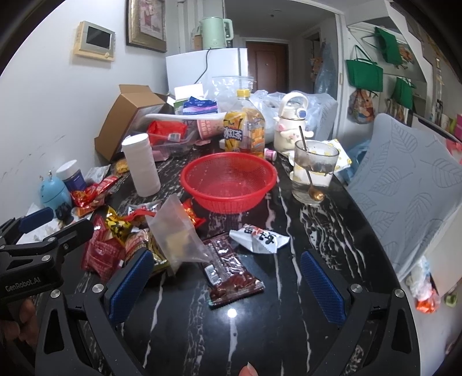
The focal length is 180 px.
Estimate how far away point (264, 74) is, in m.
3.050
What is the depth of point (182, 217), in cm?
21.0
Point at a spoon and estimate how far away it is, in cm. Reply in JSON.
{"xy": [316, 194], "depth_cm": 30.9}
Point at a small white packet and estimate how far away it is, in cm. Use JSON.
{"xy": [260, 237], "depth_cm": 23.6}
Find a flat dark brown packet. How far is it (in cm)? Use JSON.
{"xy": [231, 273], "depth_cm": 19.6}
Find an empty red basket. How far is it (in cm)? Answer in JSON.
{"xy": [228, 181], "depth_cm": 40.2}
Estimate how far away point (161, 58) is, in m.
0.892
